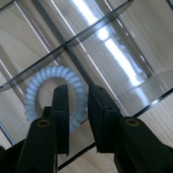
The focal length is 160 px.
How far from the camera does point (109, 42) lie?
13.7cm

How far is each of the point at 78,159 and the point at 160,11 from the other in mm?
144

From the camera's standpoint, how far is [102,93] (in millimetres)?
88

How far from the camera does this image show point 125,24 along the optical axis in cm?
13.8

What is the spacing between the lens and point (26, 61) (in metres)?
0.125

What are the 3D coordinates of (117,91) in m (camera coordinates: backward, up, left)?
(-0.140, -0.004, -0.026)

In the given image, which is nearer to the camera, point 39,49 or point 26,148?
point 26,148

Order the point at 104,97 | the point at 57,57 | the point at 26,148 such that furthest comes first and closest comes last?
the point at 57,57 > the point at 104,97 > the point at 26,148

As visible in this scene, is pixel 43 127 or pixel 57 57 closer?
pixel 43 127

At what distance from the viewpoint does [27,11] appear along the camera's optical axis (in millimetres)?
124

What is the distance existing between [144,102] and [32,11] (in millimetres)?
110

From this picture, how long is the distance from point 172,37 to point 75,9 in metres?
0.086

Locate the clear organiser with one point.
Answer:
(143, 61)

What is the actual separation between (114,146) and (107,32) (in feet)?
0.312

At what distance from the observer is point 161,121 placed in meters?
0.147

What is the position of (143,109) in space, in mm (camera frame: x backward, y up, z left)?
(-95, -13, -32)

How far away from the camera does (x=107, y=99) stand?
81mm

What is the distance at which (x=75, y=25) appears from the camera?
0.430 ft
